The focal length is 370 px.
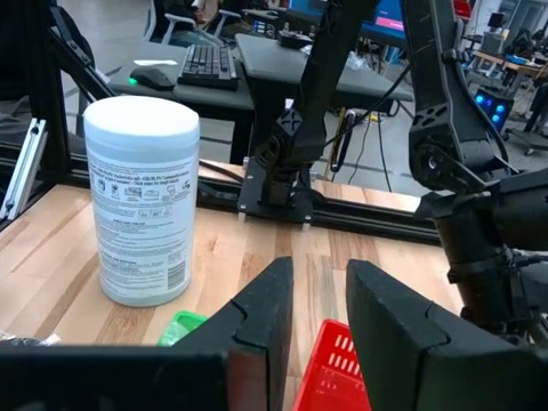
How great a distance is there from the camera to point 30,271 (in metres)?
0.446

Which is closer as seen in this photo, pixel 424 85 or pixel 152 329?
pixel 424 85

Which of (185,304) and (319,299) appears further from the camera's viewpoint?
(319,299)

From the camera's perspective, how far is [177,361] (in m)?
0.035

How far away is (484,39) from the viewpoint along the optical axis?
4646 mm

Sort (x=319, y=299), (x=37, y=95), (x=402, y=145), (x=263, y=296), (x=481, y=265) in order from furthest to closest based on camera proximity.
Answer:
(x=402, y=145), (x=37, y=95), (x=319, y=299), (x=481, y=265), (x=263, y=296)

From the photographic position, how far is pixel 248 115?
96.9cm

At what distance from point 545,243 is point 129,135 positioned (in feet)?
1.183

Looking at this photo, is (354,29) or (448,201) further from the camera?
(354,29)

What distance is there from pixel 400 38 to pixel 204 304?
0.703 metres

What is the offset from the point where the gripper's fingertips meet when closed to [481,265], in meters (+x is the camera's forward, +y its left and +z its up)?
(0.231, -0.180, -0.037)

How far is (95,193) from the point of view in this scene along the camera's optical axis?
1.206ft

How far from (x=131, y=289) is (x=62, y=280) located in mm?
98

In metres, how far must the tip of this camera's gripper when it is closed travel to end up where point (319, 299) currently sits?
0.394

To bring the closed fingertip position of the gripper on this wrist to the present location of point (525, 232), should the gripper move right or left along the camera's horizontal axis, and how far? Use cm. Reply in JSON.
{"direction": "right", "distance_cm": 19.9}

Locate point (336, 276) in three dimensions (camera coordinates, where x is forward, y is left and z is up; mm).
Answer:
(530, -90, -103)

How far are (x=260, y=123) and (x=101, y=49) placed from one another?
3126 millimetres

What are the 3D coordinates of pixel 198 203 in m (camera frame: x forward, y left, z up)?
(0.623, 0.126, 0.003)

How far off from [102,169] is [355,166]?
2.714m

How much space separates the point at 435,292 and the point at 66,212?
55.7 cm

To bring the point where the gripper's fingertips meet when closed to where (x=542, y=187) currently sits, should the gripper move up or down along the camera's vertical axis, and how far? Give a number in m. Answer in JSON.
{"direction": "up", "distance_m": 0.033}

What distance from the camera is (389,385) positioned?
72 mm

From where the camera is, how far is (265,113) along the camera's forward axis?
3.078ft

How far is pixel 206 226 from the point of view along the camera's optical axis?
584 millimetres

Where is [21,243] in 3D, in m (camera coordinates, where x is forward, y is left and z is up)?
(0.482, 0.326, -0.049)

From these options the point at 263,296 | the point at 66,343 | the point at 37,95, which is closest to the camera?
the point at 263,296

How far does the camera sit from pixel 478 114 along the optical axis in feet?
1.167
